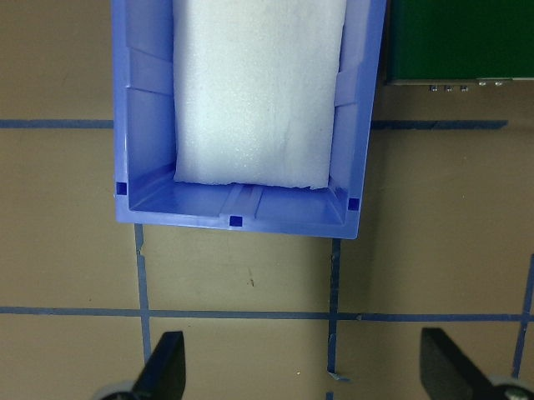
In the wrist view, how should the gripper be shifted to sit in line with the foam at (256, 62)? Tell me briefly. About 27 millimetres to the left and 169 millimetres up.
how far forward along the gripper's pointing direction is the foam relative to the finger tips
Tell me briefly. 242 millimetres or so.
